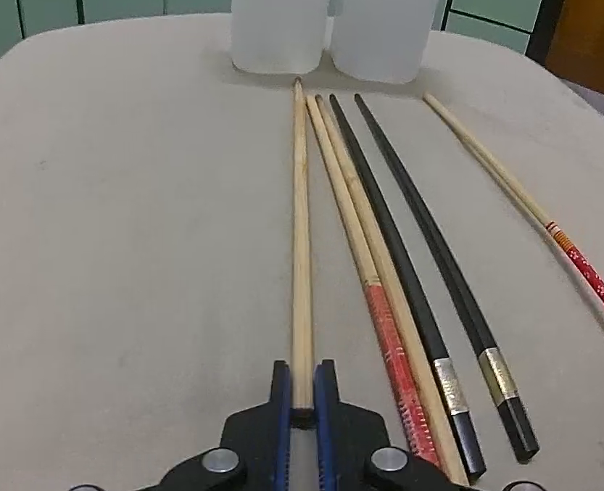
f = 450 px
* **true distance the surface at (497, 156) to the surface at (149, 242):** 203 mm
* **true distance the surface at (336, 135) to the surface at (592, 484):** 204 mm
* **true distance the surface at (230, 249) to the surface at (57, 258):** 71 mm
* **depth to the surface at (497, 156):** 249 mm
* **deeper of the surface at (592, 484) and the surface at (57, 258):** The surface at (57, 258)
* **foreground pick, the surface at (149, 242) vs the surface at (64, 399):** The surface at (64, 399)
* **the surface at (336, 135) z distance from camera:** 237 mm
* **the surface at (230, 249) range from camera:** 171 mm
